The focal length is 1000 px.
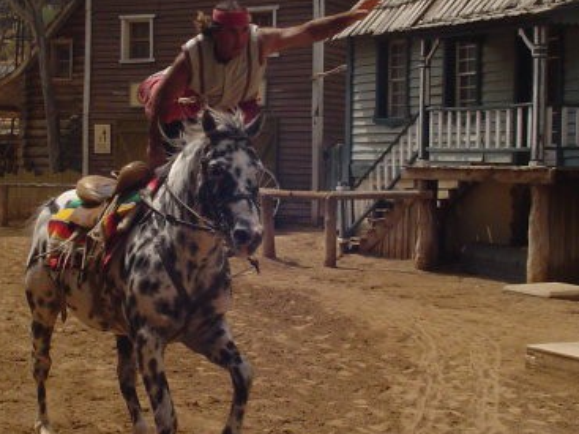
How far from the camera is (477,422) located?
7.89 m

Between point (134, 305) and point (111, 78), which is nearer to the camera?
point (134, 305)

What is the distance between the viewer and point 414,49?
2070cm

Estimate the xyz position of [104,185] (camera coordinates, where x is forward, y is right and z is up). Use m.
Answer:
(7.30, -1.36, 0.23)

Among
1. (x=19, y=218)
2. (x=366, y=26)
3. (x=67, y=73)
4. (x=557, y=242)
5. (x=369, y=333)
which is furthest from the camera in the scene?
(x=67, y=73)

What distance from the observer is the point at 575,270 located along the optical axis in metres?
16.3

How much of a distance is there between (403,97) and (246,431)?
1453 cm

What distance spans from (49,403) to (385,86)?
47.6ft

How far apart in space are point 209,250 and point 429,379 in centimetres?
420

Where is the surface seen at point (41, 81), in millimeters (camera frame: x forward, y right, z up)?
(29383, -7363, 4029)

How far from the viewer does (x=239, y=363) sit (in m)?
5.99

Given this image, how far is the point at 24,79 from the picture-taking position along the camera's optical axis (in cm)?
3053

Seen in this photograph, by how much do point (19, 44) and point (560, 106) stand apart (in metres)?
25.1

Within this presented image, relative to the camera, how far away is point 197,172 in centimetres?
583

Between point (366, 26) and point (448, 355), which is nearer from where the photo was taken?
point (448, 355)

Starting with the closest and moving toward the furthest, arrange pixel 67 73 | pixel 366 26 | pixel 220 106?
pixel 220 106, pixel 366 26, pixel 67 73

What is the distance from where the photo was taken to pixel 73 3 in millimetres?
29364

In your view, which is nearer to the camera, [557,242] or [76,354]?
[76,354]

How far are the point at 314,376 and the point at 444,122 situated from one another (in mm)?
10283

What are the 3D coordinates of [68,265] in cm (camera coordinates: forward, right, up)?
(701, -155, -34)

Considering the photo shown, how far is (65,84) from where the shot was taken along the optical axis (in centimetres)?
3005

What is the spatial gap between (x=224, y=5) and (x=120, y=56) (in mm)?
22850

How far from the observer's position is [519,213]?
1847cm
